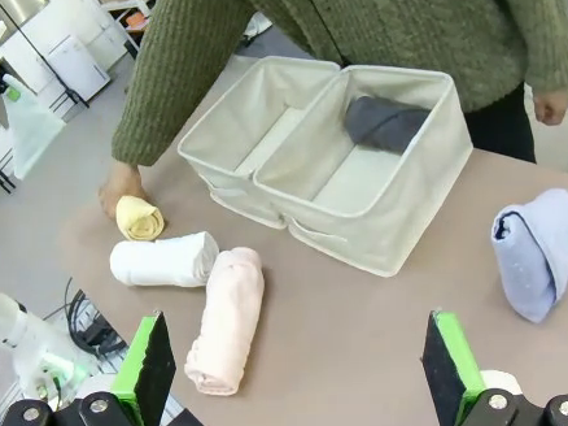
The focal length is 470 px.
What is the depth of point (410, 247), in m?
0.66
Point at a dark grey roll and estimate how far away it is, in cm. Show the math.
Pixel: (378, 124)
Edge pixels: (380, 148), (390, 100)
Span in the image = √((390 − 380)² + (148 − 100)²) = 49 px
True span ≈ 8.6 cm
Distance = focal length × true span / span in the image = 470 × 8.6 / 49 = 82.5 cm
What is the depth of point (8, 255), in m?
2.98
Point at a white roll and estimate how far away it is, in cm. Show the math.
Pixel: (180, 263)
Edge pixels: (164, 240), (164, 285)
Span in the image = 285 − 240 = 45 px
True span ≈ 7.7 cm
Distance = focal length × true span / span in the image = 470 × 7.7 / 45 = 80.4 cm
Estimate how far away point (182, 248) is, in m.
0.77
